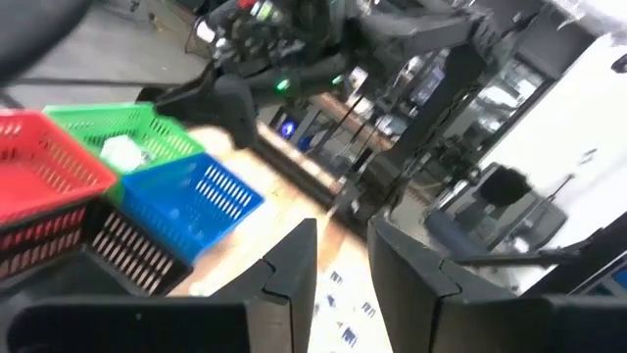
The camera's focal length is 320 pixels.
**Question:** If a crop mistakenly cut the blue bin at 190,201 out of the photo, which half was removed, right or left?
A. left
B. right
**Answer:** A. left

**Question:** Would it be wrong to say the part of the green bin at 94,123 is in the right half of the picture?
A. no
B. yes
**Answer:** B. yes

